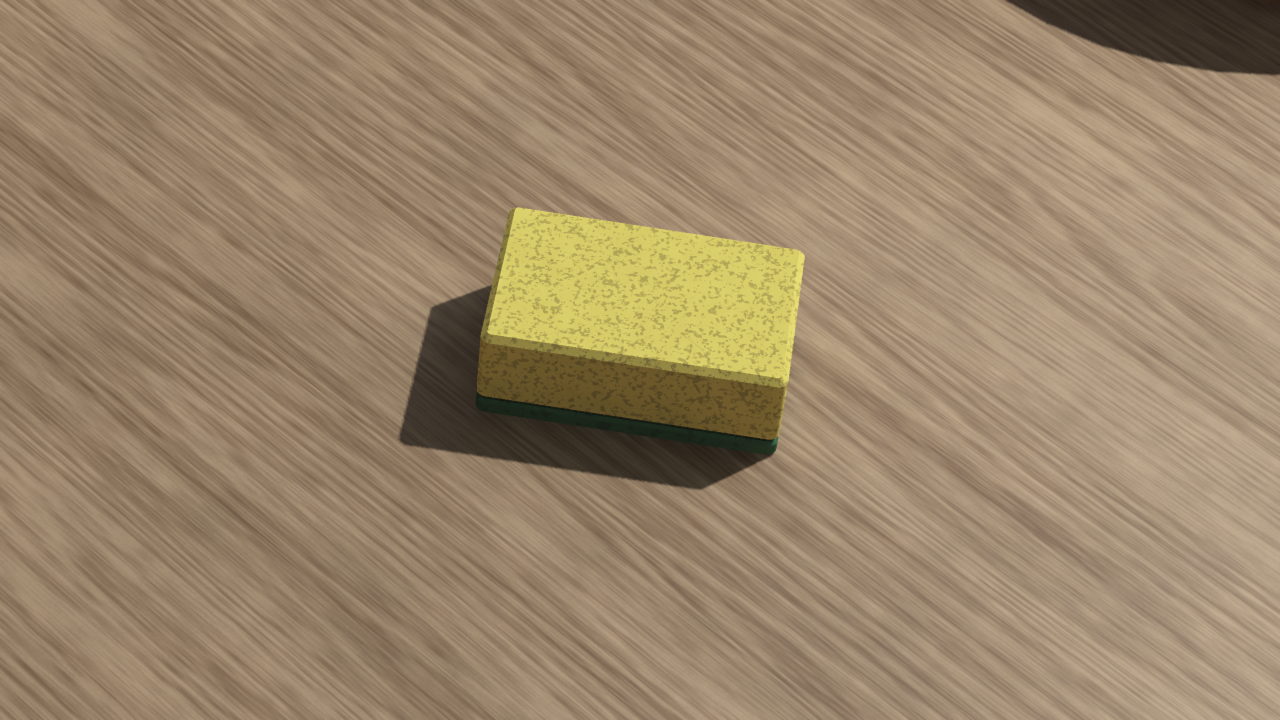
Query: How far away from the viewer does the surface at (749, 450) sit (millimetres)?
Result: 1009mm
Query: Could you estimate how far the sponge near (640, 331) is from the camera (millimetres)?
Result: 996mm
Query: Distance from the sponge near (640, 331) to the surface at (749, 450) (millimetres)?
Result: 52mm
